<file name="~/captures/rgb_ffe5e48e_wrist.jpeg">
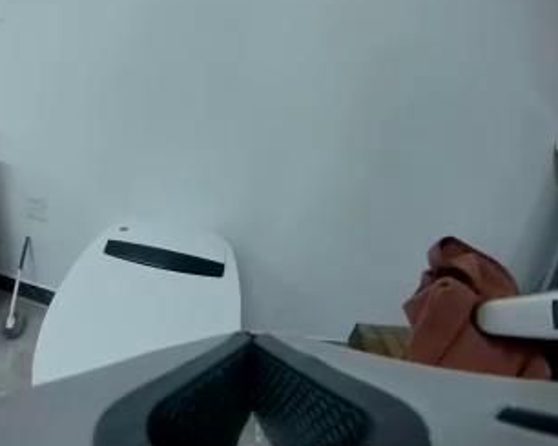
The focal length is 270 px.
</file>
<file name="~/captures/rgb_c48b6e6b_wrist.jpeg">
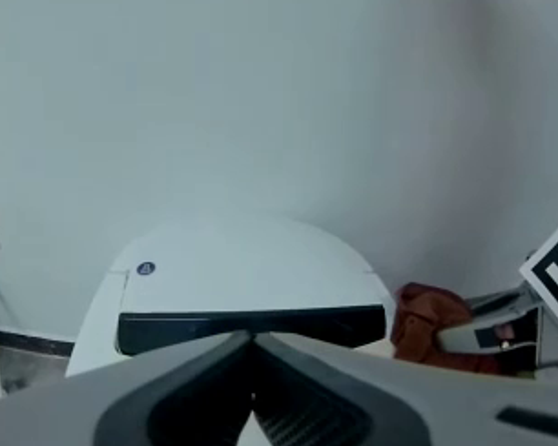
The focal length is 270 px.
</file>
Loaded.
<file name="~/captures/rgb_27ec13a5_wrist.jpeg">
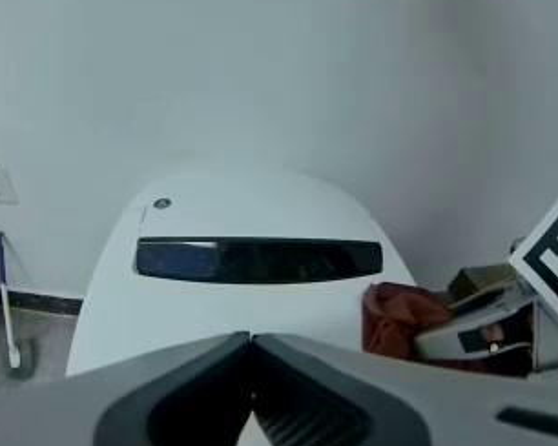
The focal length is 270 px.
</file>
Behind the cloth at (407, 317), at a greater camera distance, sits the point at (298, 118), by 18.6 centimeters.
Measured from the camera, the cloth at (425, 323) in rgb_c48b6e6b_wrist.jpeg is 27.2 centimeters away.
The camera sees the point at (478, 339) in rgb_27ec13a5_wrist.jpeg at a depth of 18.8 centimeters.
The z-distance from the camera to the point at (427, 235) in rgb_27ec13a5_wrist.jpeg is 70.0 centimeters.
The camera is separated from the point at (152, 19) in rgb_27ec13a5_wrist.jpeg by 29.9 centimeters.
